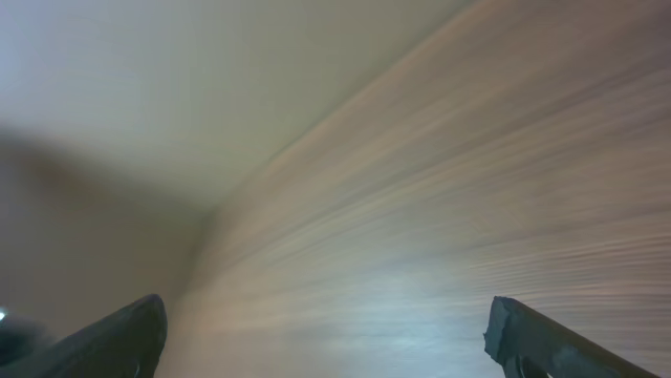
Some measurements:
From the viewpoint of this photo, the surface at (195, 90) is 66.7 centimetres away.
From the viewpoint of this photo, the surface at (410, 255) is 32.6 centimetres away.
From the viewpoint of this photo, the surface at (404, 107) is 45.0 centimetres away.
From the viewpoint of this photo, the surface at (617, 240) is 20.0 centimetres away.
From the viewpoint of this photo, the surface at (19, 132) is 88.7 centimetres away.
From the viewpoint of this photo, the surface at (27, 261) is 82.0 centimetres away.
